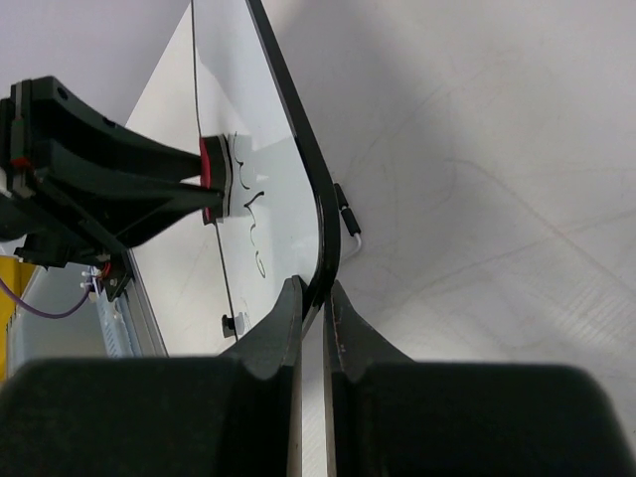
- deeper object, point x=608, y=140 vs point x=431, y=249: point x=431, y=249
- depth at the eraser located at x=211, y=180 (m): 0.281
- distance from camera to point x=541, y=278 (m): 0.245
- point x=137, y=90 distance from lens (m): 0.835
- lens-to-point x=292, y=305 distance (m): 0.111
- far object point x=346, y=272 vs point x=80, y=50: point x=80, y=50
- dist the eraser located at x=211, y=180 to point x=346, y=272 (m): 0.140
